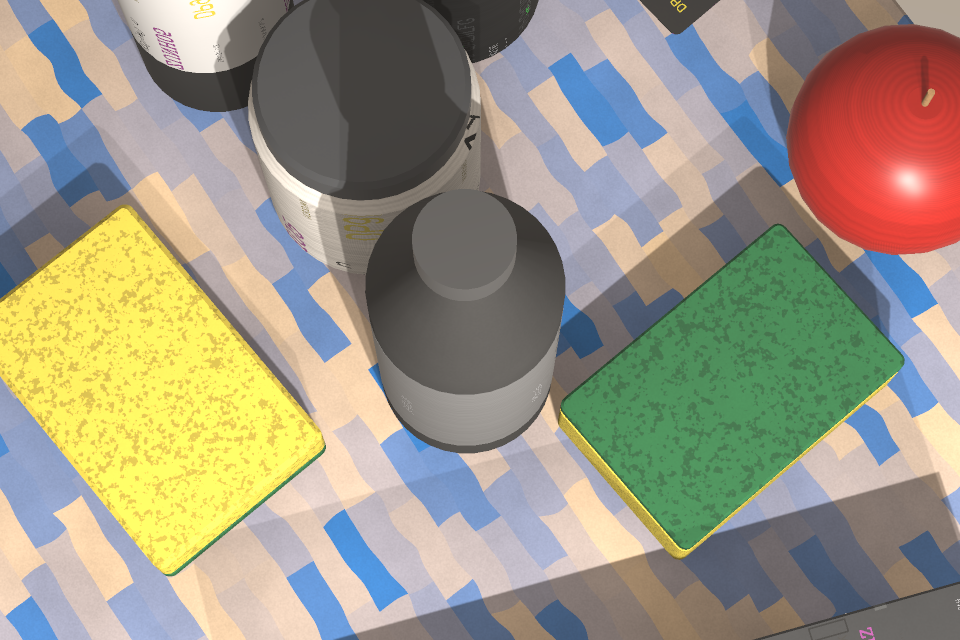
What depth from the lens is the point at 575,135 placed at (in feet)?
2.536

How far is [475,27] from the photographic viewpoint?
29.16 inches

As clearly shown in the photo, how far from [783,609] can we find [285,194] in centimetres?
22.7

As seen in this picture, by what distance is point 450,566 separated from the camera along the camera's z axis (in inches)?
28.83

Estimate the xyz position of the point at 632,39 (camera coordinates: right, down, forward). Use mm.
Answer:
(58, -106, 782)

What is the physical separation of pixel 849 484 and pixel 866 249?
8.4cm

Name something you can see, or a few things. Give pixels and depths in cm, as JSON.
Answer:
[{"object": "jar", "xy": [361, 120], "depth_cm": 67.1}, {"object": "sponge", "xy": [728, 390], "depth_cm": 71.6}]

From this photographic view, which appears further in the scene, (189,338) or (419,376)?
(189,338)

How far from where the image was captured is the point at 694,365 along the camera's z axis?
2.357ft

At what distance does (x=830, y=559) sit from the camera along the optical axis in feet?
2.406

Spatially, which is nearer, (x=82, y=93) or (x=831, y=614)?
(x=831, y=614)

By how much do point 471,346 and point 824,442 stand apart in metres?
0.180

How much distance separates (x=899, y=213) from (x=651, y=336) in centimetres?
9.4

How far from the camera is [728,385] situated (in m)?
0.717

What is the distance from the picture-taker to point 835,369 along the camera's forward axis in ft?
2.356

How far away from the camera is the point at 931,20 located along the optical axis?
1607mm

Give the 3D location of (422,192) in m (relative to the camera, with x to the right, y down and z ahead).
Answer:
(-0.019, -0.042, 0.684)

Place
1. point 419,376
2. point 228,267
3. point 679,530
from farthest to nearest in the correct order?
point 228,267 > point 679,530 > point 419,376
